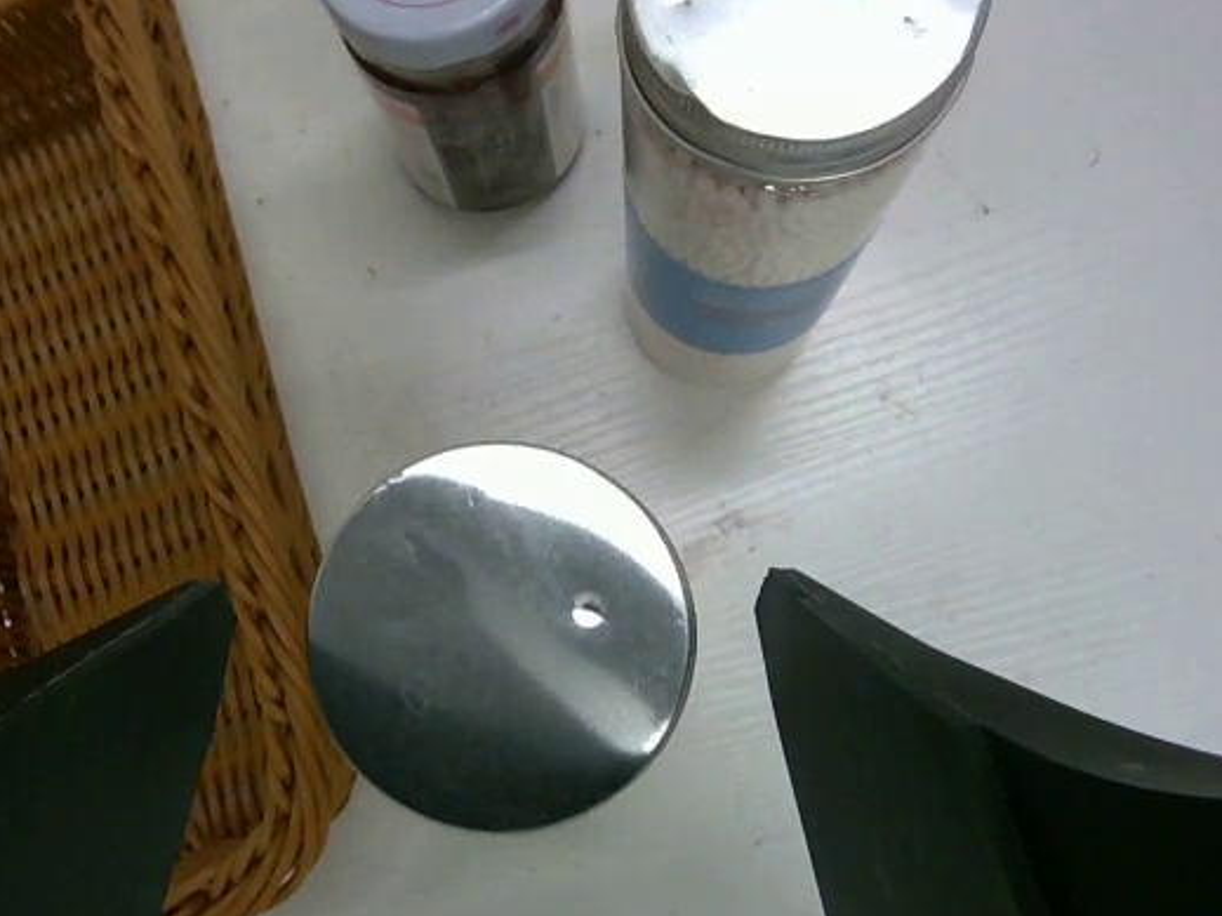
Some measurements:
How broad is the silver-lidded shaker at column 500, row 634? 5.5 centimetres
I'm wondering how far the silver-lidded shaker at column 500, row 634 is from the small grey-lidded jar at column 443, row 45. 15.0 centimetres
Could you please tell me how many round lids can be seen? There are three round lids in view.
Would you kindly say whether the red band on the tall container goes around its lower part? Yes, but the band is blue.
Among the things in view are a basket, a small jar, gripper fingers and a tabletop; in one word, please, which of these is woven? Basket
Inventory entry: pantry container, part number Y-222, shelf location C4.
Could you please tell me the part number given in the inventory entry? The part number is Y-222.
